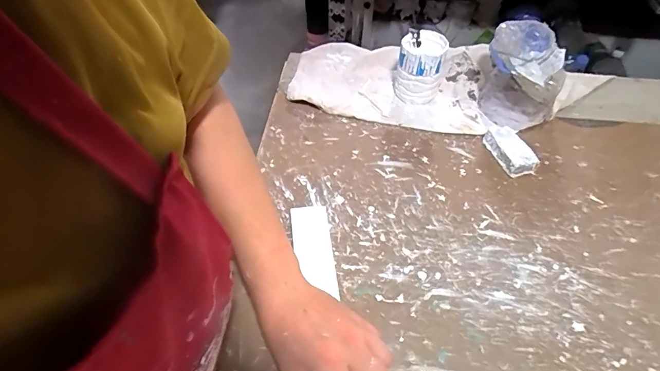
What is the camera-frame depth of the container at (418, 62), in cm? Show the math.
Edges: (428, 29), (413, 104)
Physical span across the line of sight ~ 11.4 cm
Span in the image = sqrt((428 - 413)**2 + (104 - 29)**2) = 76 px
Focal length ~ 400 px
Depth = focal length * physical span / span in the image = 400 * 11.4 / 76 = 60.0 cm
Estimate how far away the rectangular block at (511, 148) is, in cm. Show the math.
Edges: (493, 125), (532, 173)
Physical span across the line of sight ~ 8.3 cm
Span in the image = sqrt((532 - 493)**2 + (173 - 125)**2) = 62 px
Depth = focal length * physical span / span in the image = 400 * 8.3 / 62 = 53.5 cm
